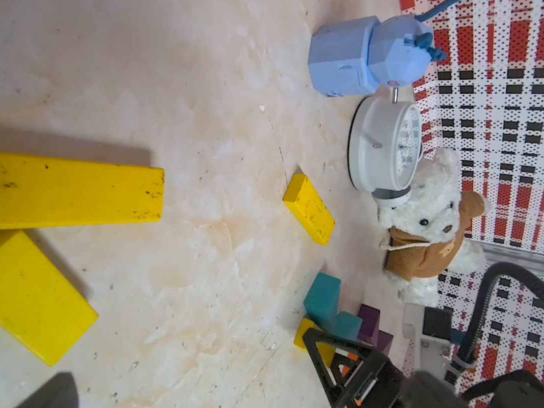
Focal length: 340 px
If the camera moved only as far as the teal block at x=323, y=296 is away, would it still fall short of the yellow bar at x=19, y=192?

No

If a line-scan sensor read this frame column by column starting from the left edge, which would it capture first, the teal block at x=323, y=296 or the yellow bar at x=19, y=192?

The yellow bar

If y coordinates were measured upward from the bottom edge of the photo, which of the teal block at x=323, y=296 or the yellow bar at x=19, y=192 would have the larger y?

The yellow bar

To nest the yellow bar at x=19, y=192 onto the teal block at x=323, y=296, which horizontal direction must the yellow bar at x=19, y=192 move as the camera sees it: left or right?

Right

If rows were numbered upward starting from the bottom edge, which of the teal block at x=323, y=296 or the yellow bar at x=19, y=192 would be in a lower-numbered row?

The teal block

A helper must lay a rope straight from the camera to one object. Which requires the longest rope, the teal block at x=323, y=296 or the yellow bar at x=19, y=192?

The teal block

